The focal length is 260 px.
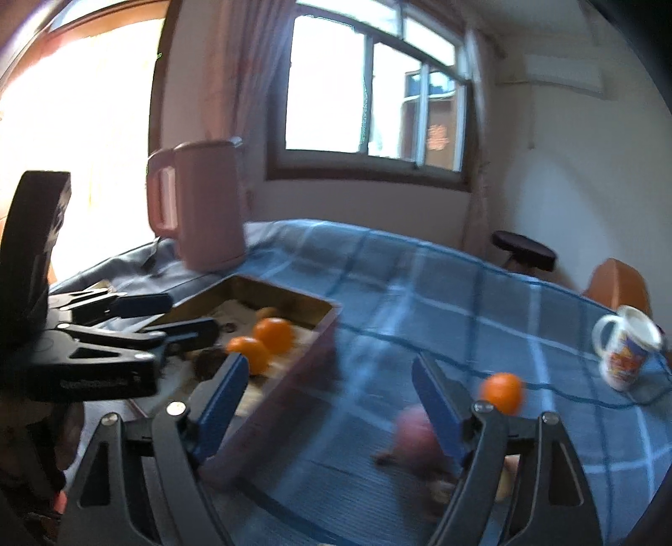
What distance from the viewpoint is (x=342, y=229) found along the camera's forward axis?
0.468 meters

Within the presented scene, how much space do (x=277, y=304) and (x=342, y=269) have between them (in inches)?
5.74

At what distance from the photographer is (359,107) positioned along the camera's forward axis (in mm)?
1270

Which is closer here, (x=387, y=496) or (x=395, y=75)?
(x=387, y=496)

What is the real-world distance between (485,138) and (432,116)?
21.74 inches

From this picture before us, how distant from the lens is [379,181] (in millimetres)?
1461

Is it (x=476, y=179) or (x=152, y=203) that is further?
(x=476, y=179)

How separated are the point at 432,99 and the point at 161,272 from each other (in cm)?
216.9

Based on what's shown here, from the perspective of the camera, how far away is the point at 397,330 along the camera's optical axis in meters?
0.291

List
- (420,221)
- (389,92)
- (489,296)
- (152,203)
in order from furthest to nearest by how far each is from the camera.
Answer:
(420,221), (389,92), (152,203), (489,296)

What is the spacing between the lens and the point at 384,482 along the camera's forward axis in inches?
5.43

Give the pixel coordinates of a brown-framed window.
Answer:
(369, 96)

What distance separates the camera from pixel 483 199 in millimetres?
1950

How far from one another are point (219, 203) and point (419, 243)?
346 mm

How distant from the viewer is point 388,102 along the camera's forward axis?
134.8cm

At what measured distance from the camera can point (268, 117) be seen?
3.190 ft

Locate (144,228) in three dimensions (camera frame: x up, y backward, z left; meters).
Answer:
(0.272, -0.944, 0.846)

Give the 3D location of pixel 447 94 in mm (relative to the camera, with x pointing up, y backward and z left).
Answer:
(1646, -1550, -1013)
